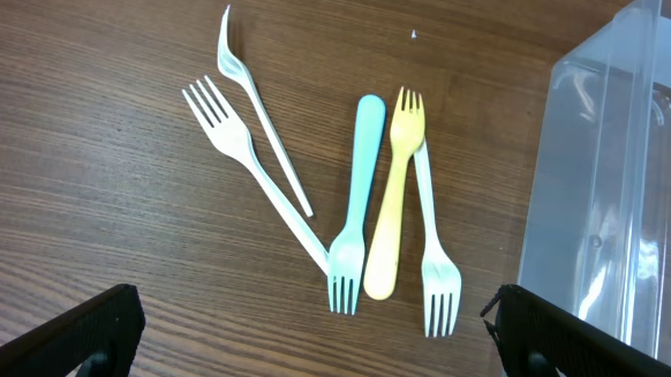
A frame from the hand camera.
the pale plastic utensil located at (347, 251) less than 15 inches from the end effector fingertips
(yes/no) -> yes
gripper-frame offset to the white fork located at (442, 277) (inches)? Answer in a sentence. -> The gripper should go 3.4 inches right, 4.3 inches down and 5.2 inches forward.
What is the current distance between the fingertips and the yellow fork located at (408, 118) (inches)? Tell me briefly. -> I'd put it at 8.4 inches.
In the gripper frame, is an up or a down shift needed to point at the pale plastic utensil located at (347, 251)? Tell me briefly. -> Go down.
